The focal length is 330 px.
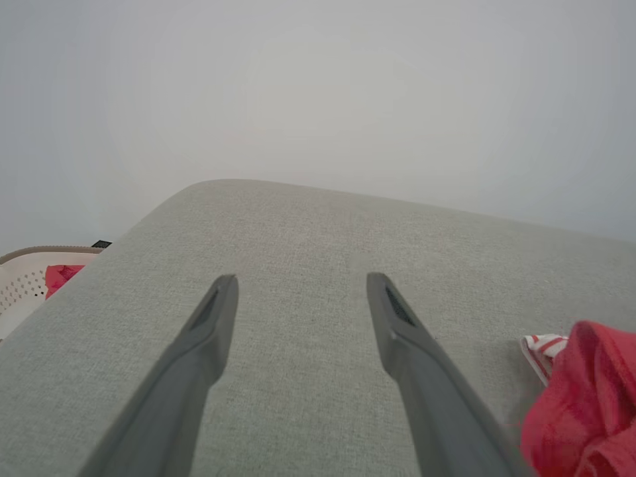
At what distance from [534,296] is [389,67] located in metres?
0.44

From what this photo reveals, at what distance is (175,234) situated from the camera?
0.36m

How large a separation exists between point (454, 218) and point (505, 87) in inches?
11.86

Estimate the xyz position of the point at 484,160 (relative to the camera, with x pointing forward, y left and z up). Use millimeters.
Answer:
(626, -317, 148)

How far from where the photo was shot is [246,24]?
1.804 ft

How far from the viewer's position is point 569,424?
0.578ft

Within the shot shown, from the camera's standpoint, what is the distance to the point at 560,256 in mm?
365

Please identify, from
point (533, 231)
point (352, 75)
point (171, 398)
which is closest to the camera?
point (171, 398)

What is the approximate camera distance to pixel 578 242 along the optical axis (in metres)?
0.40

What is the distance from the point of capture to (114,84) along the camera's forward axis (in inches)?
25.36

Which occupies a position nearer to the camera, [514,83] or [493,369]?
[493,369]

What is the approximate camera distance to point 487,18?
496mm

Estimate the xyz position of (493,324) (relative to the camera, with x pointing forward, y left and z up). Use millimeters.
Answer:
(274, -145, -71)

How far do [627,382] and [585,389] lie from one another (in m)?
0.02

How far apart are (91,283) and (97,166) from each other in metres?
0.63

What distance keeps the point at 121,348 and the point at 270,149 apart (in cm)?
51.9

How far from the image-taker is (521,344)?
0.808 ft

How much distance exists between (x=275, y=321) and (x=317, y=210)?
192 mm

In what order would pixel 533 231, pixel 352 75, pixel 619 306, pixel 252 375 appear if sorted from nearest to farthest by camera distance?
pixel 252 375
pixel 619 306
pixel 533 231
pixel 352 75

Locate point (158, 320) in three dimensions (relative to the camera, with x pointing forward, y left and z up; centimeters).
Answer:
(25.3, 12.5, -6.5)

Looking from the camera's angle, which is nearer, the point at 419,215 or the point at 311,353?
the point at 311,353

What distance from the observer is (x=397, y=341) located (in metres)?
0.08
